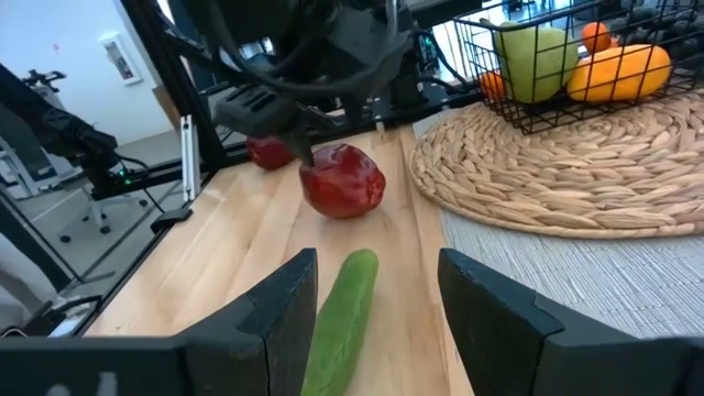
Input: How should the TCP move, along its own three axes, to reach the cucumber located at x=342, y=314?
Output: left: 1.5 centimeters / down: 9.6 centimeters / forward: 9.6 centimeters
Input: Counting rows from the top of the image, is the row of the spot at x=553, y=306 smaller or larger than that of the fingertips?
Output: larger
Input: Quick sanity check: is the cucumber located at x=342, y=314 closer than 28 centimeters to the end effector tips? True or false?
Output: true
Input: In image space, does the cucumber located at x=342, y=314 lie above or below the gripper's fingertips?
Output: below
